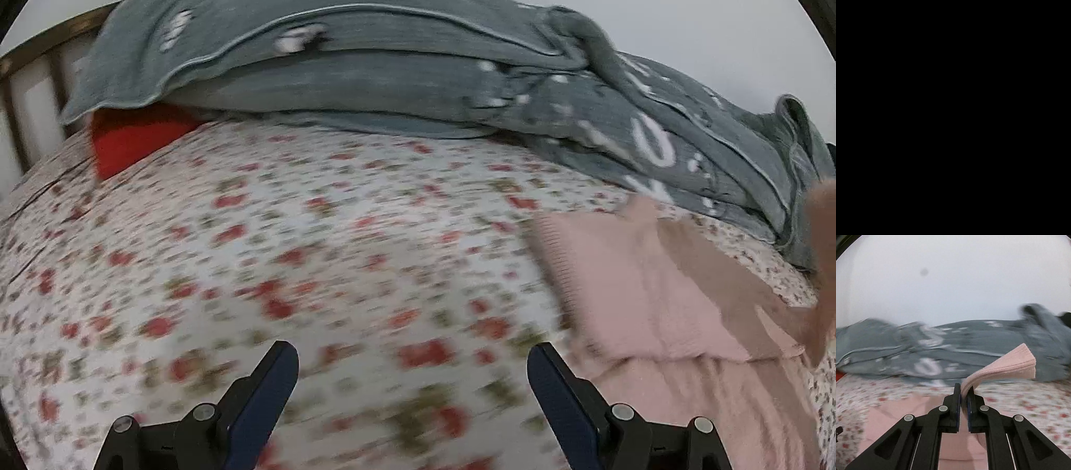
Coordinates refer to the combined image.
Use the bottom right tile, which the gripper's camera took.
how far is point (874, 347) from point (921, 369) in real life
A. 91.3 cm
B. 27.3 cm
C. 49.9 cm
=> B
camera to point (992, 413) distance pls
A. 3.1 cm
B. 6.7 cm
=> B
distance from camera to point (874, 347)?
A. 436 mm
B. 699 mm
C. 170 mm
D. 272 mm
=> A
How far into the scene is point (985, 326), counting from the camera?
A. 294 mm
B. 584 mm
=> B
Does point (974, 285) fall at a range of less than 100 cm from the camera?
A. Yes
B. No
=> A
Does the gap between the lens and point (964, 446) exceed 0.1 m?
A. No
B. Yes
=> B
